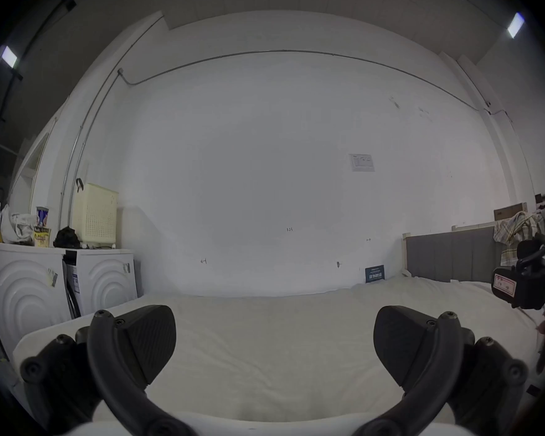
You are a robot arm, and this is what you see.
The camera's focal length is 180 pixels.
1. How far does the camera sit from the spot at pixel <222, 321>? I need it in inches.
about 27.3 in
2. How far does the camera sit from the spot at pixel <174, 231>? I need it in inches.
about 49.6 in
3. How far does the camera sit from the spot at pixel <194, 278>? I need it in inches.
about 47.2 in
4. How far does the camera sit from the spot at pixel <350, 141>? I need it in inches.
about 53.1 in
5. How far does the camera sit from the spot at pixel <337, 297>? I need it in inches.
about 37.3 in
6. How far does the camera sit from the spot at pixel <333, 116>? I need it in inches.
about 54.8 in
